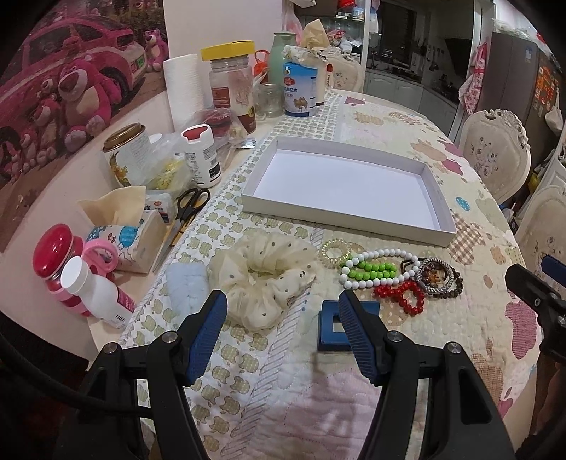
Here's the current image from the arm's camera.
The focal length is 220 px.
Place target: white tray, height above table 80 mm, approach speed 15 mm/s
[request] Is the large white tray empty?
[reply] Yes, the large white tray is empty.
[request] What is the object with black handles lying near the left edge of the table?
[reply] It looks like a pair of scissors.
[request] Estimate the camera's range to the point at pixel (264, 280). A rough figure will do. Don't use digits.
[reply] twenty-five centimetres
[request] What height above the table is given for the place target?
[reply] 80 mm
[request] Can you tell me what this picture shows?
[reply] A robot's black grippers reach over a cluttered table holding an empty white tray, some cloth, a dark blue object and several beaded pieces of jewellery.
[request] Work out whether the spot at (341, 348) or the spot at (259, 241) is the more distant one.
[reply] the spot at (259, 241)
